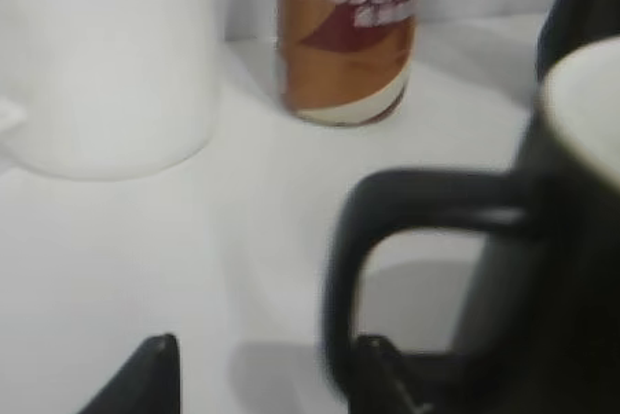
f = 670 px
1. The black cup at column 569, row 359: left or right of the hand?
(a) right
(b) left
(a)
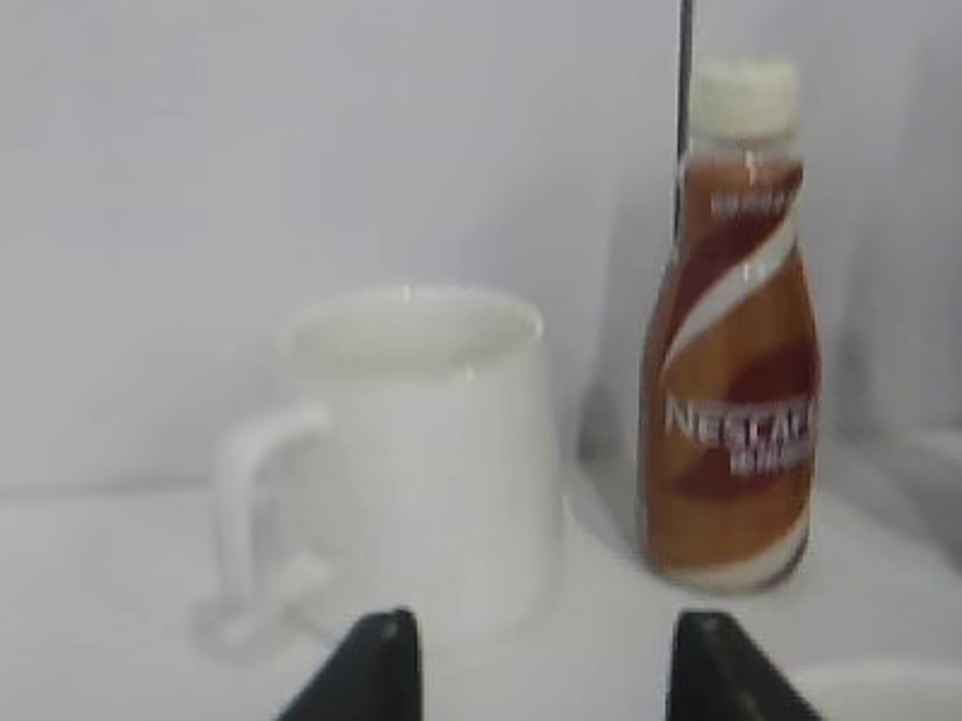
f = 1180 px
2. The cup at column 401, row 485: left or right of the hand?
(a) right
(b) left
(b)
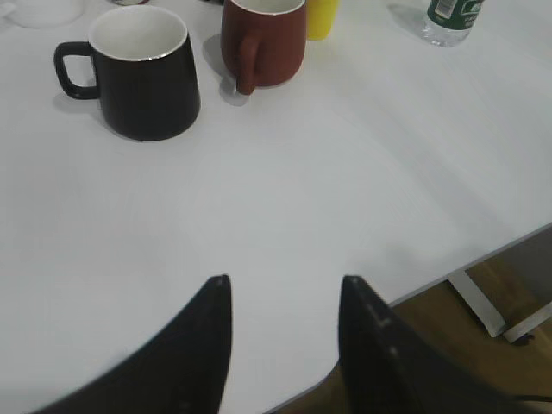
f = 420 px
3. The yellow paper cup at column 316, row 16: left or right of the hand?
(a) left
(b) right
(b)
